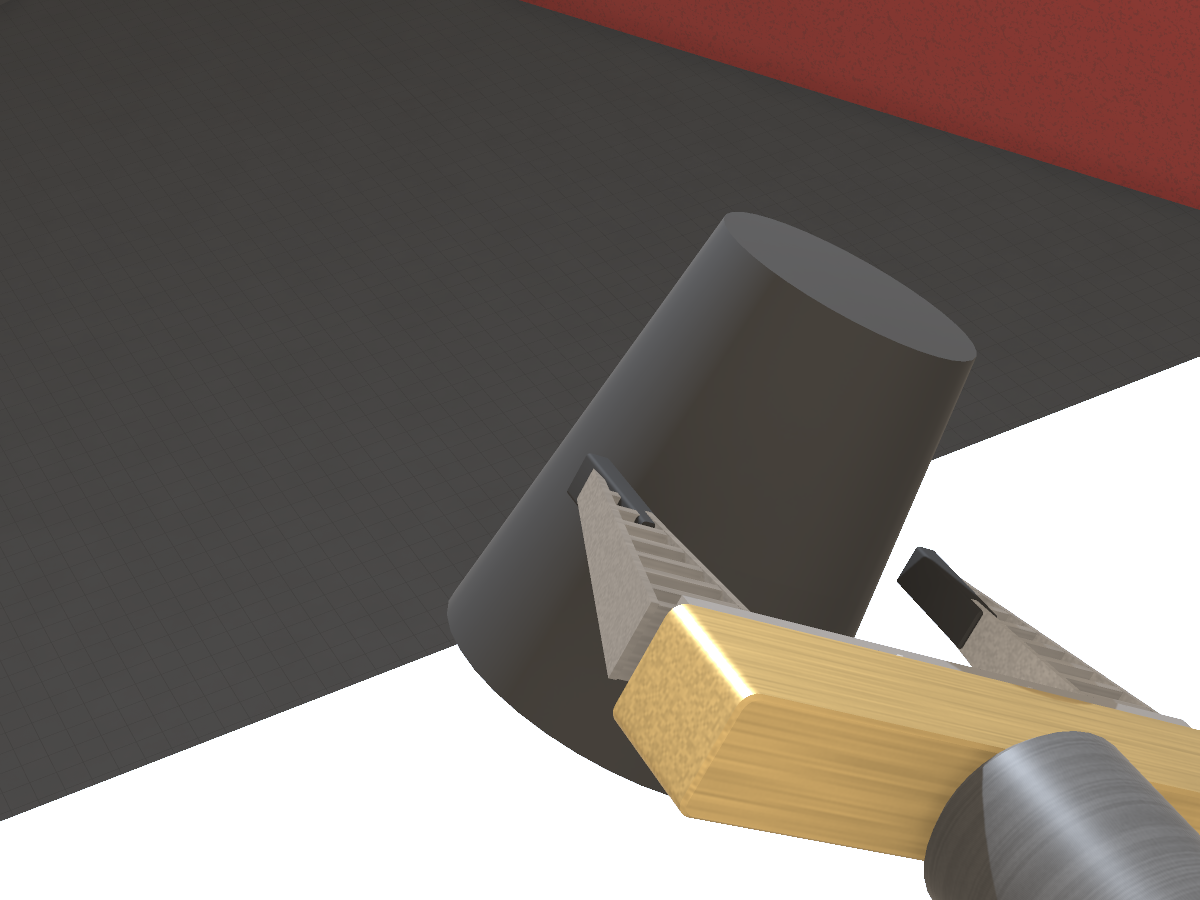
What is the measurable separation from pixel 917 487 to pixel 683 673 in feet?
0.39

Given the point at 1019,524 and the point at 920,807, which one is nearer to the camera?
the point at 920,807

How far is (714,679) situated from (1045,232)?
7.607 ft

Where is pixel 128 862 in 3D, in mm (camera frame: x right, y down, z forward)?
(-160, 140, 855)

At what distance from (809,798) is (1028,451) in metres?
0.60

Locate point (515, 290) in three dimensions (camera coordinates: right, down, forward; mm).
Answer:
(-89, -167, 2651)

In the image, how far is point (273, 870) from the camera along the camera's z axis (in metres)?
0.85

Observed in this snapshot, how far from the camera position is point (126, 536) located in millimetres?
2360

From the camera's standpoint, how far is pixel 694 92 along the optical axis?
296.4cm

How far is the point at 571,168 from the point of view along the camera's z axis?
284.4 cm

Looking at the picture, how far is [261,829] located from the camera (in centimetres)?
86.4

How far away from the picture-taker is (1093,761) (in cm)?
43.0

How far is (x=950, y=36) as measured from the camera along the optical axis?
109.35 inches

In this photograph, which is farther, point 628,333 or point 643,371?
point 628,333

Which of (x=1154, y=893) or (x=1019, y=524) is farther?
(x=1019, y=524)

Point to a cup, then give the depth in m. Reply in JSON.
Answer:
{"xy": [735, 457], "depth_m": 0.498}

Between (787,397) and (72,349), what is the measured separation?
7.237 ft

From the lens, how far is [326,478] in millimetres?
2411
